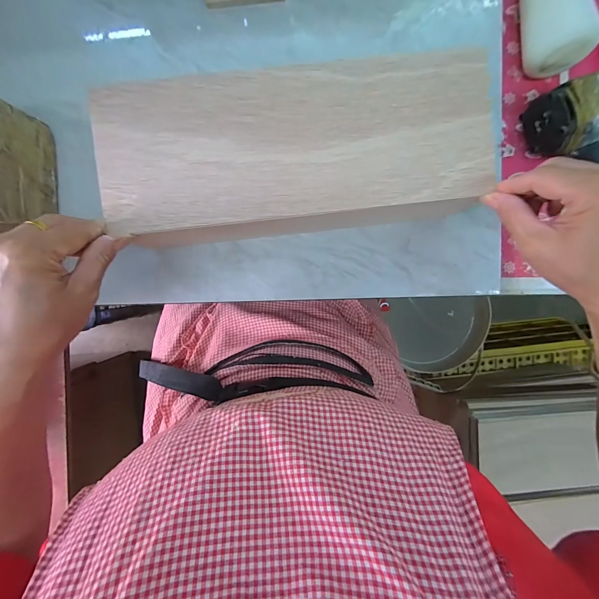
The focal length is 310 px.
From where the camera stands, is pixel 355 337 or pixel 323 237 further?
pixel 355 337

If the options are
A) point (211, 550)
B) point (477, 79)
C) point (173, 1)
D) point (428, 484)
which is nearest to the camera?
point (211, 550)

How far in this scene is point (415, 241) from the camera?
0.357 meters

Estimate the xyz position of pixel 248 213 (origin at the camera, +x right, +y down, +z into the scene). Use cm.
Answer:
(-4.4, -7.3, 26.4)

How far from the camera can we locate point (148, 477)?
0.604ft

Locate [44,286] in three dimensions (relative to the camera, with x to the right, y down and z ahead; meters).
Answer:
(-0.175, -0.009, 0.212)

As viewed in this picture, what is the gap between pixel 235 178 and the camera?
0.865ft

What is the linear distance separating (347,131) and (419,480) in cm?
26.5

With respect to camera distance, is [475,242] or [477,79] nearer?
[477,79]

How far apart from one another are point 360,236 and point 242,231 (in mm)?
137

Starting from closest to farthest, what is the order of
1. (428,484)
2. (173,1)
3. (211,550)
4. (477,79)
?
(211,550) → (428,484) → (477,79) → (173,1)

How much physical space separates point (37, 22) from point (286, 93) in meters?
0.321

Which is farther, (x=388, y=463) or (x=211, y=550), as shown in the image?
(x=388, y=463)

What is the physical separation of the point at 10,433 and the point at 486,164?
43.4 cm

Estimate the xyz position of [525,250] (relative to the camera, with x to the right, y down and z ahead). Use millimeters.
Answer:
(178, -39, 244)

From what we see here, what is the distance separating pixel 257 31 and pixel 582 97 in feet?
1.137

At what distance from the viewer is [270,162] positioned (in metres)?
0.264

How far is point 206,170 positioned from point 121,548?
0.258m

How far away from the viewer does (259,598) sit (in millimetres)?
145

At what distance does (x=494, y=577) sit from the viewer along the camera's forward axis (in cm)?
14.7

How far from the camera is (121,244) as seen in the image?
0.874 ft

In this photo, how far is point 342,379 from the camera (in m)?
0.347

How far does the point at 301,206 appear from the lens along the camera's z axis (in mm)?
265
